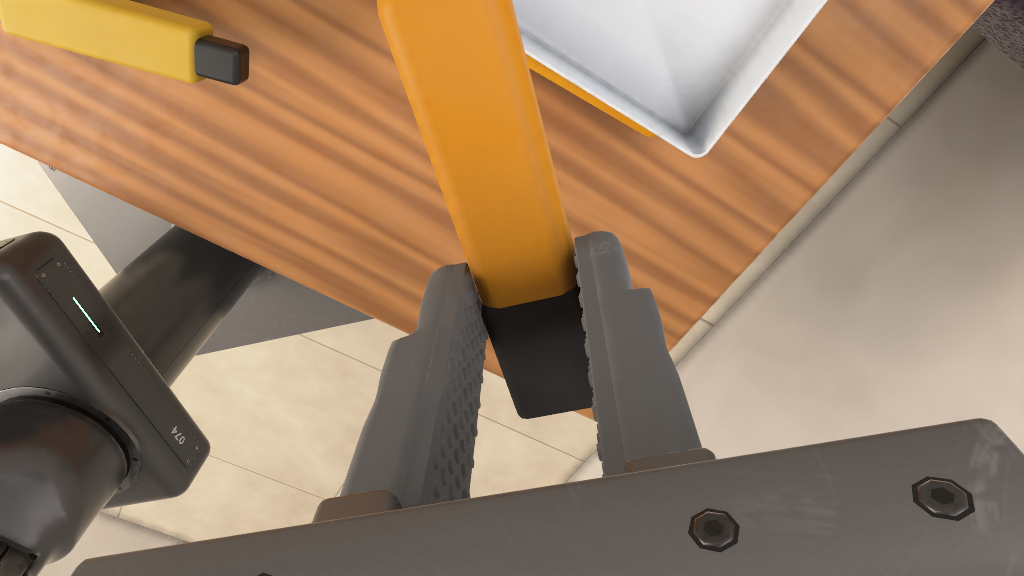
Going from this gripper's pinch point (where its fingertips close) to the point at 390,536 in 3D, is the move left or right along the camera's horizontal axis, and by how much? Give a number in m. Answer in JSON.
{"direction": "left", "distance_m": 0.018}

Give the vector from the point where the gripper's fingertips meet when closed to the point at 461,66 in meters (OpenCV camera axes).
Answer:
(-0.015, -0.042, -0.036)

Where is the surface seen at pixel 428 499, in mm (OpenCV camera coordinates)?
(-13, 32, 91)

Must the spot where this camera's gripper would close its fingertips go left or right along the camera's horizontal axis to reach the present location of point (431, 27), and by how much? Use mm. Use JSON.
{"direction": "left", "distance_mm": 20}

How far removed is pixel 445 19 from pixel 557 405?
101mm

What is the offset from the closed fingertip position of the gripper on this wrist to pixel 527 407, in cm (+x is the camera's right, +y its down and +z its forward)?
(0.0, 3.5, 1.1)

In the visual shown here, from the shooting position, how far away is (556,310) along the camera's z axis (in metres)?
0.148

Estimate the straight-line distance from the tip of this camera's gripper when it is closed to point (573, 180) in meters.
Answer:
0.451

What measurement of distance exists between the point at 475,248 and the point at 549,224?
1.8 centimetres

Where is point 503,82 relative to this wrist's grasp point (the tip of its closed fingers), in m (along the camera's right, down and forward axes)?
(-0.006, -0.040, -0.034)

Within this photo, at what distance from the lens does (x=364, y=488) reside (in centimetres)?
9.3

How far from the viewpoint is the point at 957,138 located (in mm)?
1116

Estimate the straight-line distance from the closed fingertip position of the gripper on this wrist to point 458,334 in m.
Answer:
0.034

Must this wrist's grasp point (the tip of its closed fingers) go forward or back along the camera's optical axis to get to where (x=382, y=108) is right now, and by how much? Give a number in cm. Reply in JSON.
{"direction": "forward", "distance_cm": 40.5}

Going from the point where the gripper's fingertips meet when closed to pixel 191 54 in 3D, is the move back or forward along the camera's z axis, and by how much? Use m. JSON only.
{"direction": "forward", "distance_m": 0.313}

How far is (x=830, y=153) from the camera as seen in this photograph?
56.7 centimetres

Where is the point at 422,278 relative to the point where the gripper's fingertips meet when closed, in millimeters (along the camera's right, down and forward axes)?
(-103, -9, 501)

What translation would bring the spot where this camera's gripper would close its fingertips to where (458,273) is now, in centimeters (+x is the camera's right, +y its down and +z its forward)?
(-1.8, -0.2, -0.8)

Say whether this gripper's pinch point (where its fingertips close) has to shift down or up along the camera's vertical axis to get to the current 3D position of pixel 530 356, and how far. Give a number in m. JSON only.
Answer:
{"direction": "down", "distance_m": 0.020}
